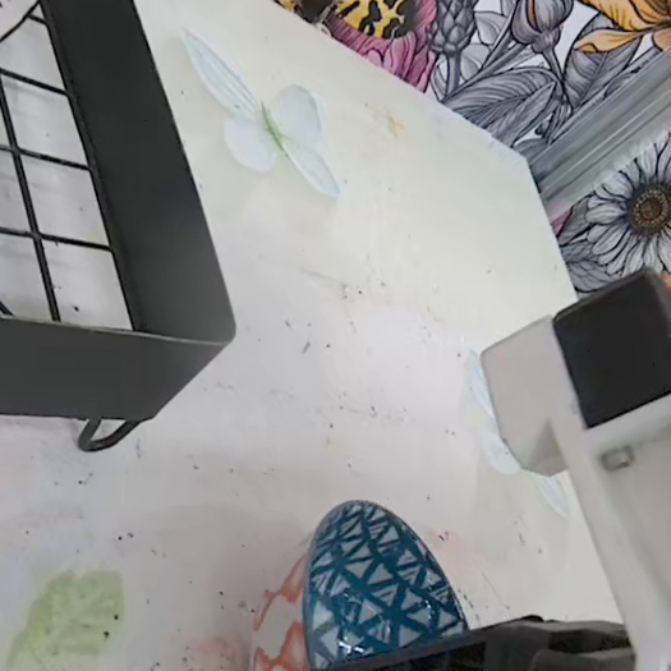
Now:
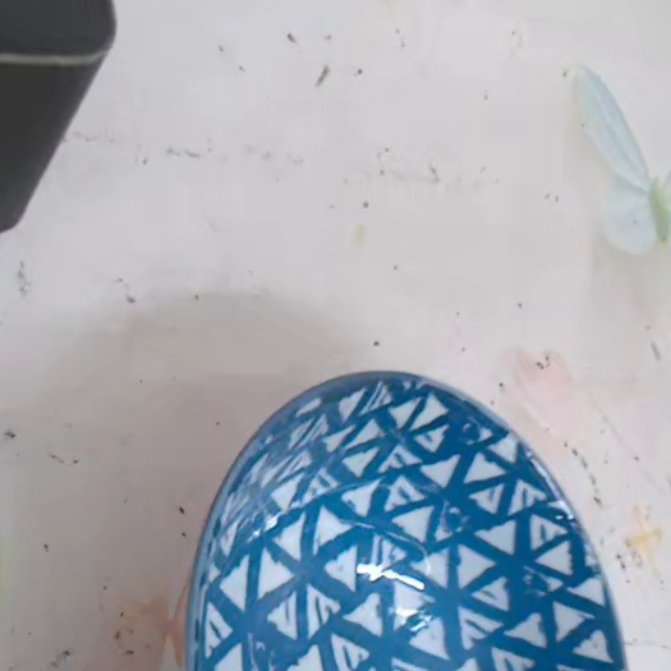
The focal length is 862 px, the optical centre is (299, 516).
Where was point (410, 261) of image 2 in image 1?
[358, 463]
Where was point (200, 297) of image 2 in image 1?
[233, 470]
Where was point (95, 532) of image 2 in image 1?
[174, 597]
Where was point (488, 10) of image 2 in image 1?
[408, 313]
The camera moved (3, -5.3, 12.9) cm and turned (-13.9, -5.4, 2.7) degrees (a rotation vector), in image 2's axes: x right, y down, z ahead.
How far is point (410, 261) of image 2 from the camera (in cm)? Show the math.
In image 1: (358, 463)
Lens distortion: small, but non-square pixels can throw off triangulation
Depth by eye ≈ 28.2 cm
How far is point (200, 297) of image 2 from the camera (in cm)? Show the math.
In image 1: (233, 470)
Lens distortion: small, but non-square pixels can throw off triangulation
Depth by eye ≈ 23.0 cm
